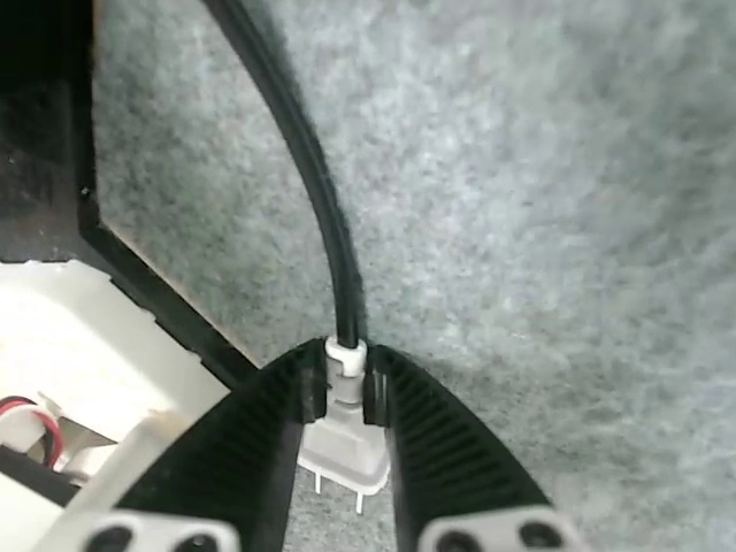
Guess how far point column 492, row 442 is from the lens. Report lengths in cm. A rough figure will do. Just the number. 9
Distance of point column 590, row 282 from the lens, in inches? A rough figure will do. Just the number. 4
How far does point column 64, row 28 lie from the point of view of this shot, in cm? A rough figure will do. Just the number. 9
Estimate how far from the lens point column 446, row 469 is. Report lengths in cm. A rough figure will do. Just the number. 9
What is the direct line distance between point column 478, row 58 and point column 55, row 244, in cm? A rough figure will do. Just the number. 11
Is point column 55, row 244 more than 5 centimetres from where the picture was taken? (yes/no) yes
